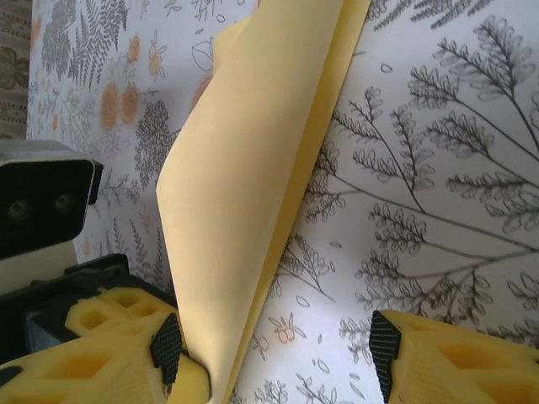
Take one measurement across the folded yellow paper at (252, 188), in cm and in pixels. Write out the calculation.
True size ~ 5.1 cm
Endpoints: (167, 157), (299, 205)
Size in pixels = sqrt((299 - 167)**2 + (205 - 157)**2) = 140 px
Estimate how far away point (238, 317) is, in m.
0.12
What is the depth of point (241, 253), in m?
0.12
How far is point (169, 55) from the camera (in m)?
0.20
